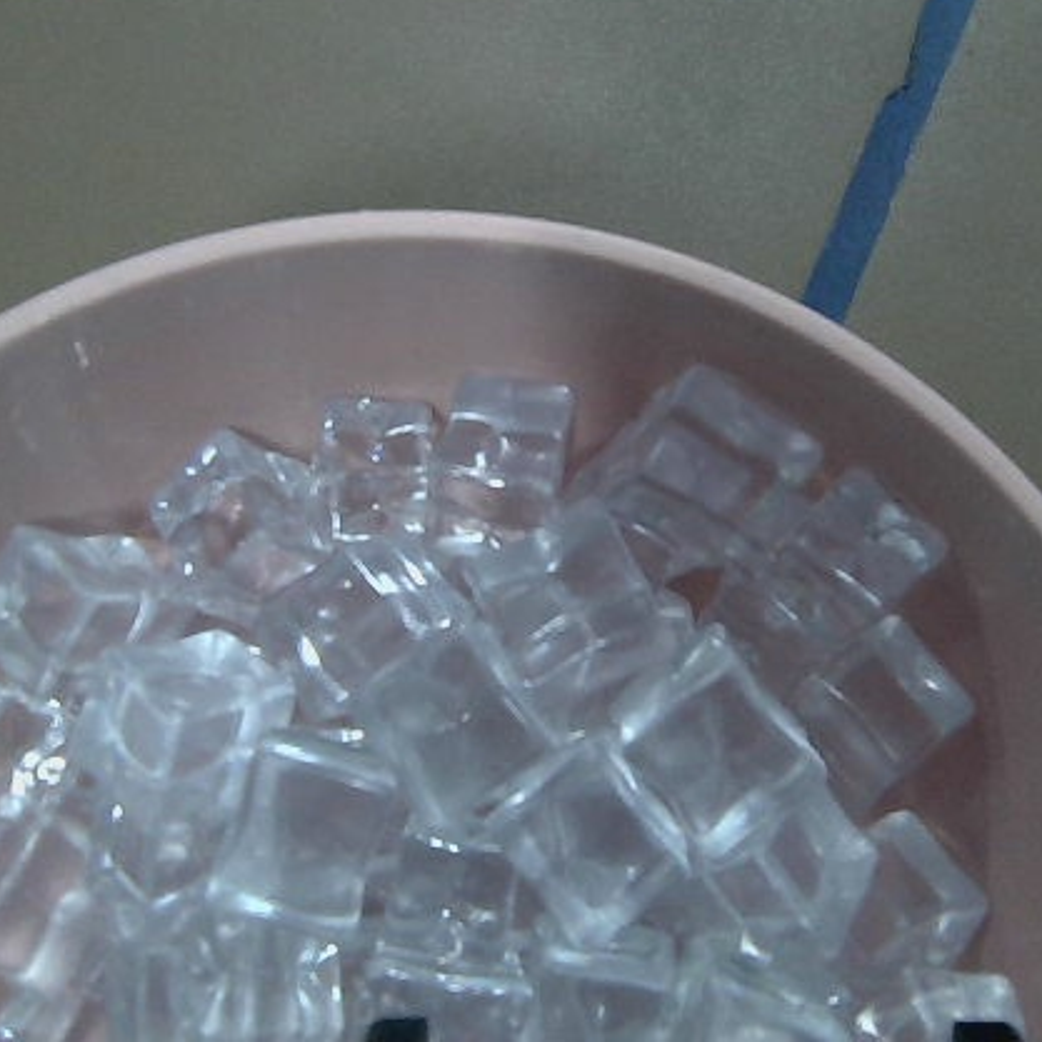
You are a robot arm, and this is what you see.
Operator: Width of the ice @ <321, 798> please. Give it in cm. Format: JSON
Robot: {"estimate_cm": 2.1}
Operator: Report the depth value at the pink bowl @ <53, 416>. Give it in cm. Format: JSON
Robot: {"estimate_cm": 15.9}
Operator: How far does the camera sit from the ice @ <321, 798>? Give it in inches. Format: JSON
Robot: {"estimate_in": 6.8}
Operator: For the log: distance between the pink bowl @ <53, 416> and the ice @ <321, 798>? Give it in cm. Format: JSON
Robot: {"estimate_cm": 6.8}
